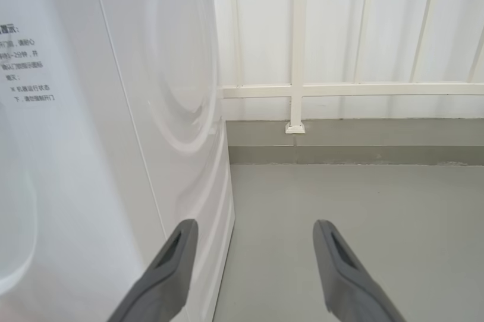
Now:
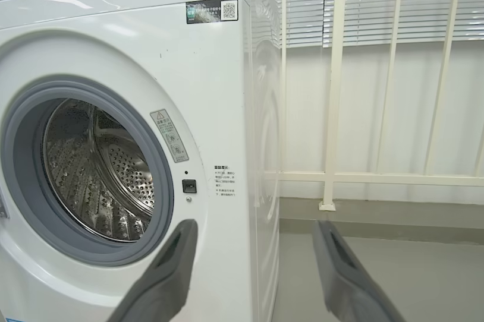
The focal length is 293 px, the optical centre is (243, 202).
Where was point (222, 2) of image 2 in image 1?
out of view
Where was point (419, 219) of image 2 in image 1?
[402, 138]
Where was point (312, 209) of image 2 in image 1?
[277, 133]
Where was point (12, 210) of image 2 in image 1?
out of view
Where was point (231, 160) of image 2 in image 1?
[16, 7]
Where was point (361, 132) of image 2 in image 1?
[336, 29]
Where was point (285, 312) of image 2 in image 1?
[240, 265]
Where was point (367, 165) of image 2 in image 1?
[342, 73]
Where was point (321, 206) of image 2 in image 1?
[288, 128]
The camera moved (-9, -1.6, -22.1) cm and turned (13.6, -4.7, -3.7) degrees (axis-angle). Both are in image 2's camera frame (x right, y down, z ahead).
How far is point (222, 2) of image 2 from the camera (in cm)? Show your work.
In image 1: out of view, so can't triangulate
Estimated depth ≈ 34.9 cm
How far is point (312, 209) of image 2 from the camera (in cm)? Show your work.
In image 1: (277, 133)
Lens distortion: small
With the camera's turn undone = (277, 133) rotated by (-13.6, 4.7, 3.7) degrees = (303, 206)
Shift in x = 303 - 312 = -9 px, too small to triangulate
Estimated depth ≈ 136.9 cm
